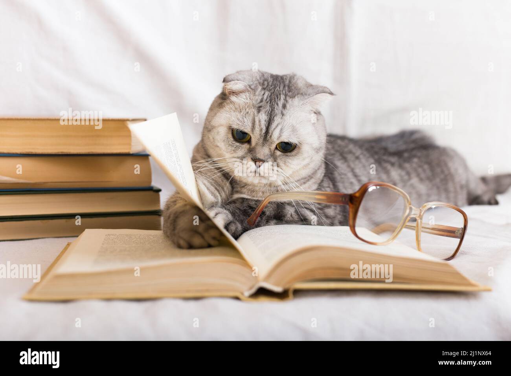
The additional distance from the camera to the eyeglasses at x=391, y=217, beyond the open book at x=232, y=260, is nine centimetres.
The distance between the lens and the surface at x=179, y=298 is thirty-eight centimetres.
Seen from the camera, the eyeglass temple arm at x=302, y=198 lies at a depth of forty-five centimetres.
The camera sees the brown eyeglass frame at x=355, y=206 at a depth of forty-three centimetres.
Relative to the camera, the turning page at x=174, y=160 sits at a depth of forty-four centimetres.
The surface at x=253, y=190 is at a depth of fifty-two centimetres.
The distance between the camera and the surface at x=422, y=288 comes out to thirty-eight centimetres.
